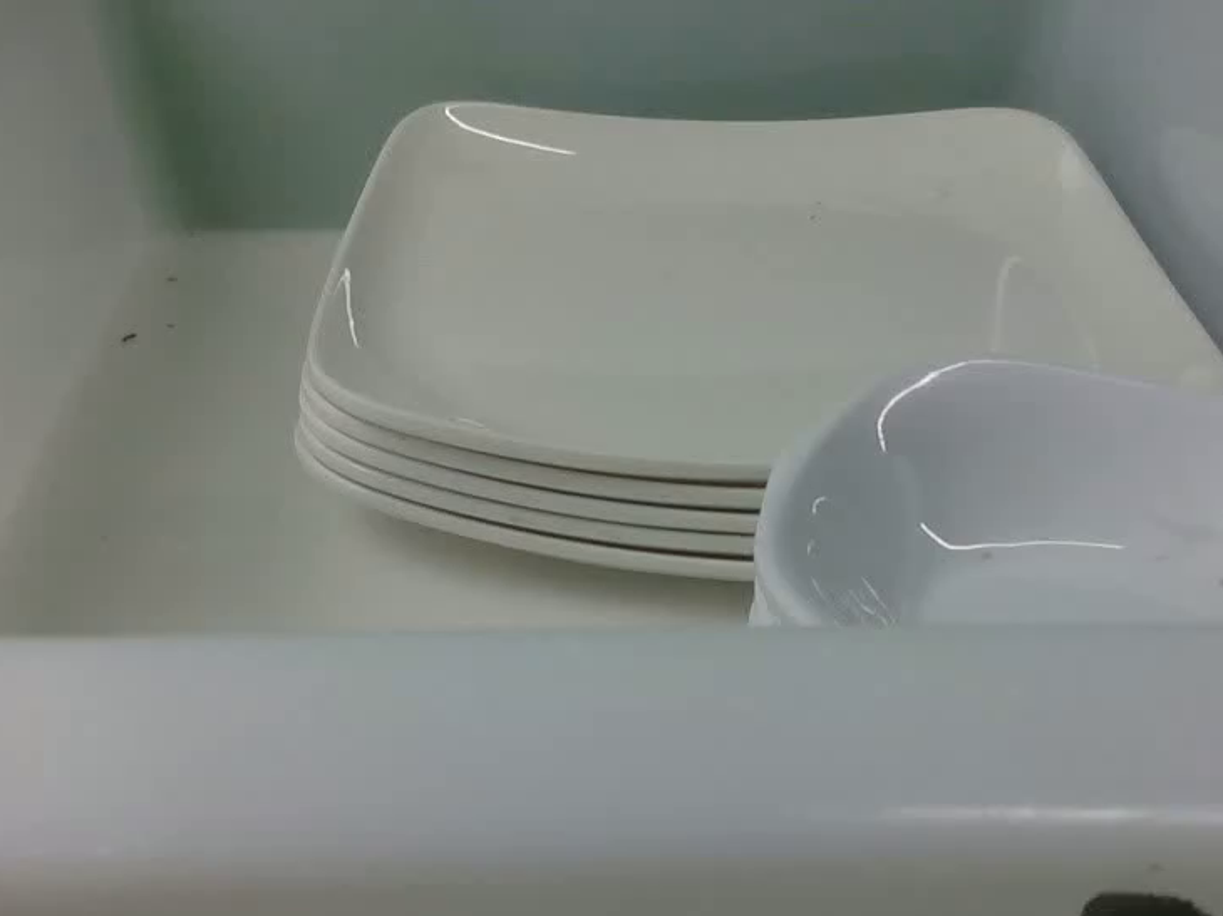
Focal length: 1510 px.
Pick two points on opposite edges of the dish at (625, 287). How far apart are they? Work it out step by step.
Actual size ≈ 23.9 cm
Edges: (326, 291), (1179, 299)
Size in the image = √((1179 - 326)² + (299 - 291)²) = 853 px
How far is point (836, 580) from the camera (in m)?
0.257
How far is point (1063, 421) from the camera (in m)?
0.298
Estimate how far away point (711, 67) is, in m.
0.562
